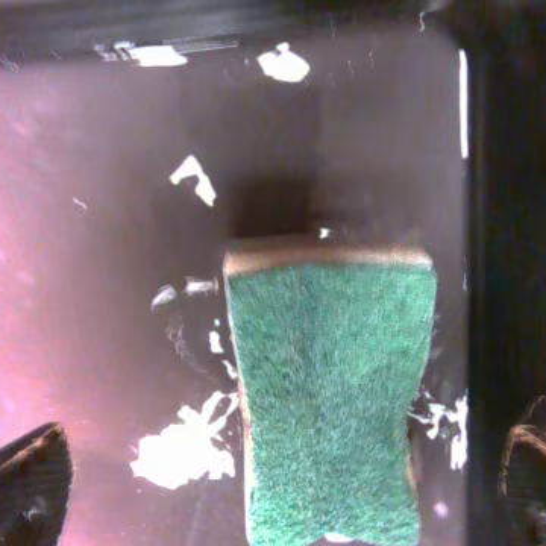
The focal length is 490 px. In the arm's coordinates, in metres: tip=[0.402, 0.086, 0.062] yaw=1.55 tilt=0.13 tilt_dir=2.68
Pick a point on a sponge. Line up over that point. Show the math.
Sponge: at (329, 304)
Spot straight below the gripper: (280, 368)
Gap right in the picture ≈ 0.013 m
Gap up in the picture ≈ 0.017 m
Picture right, in the arm's axes = (cos(yaw), sin(yaw)) = (cos(1.55), sin(1.55)) = (0.021, 1.000)
Picture up, in the arm's axes = (-sin(yaw), cos(yaw)) = (-1.000, 0.021)
Move = gap right × picture right + gap up × picture up = 0.013 × (0.021, 1.000) + 0.017 × (-1.000, 0.021) = (-0.017, 0.013) m
New position = tip + move = (0.402, 0.086) + (-0.017, 0.013) = (0.385, 0.099) m
Length of the move = √((-0.017)² + 0.013²) = 0.021 m
Already lined up (within 0.02 m)? 0.021 ≥ 0.02, so no
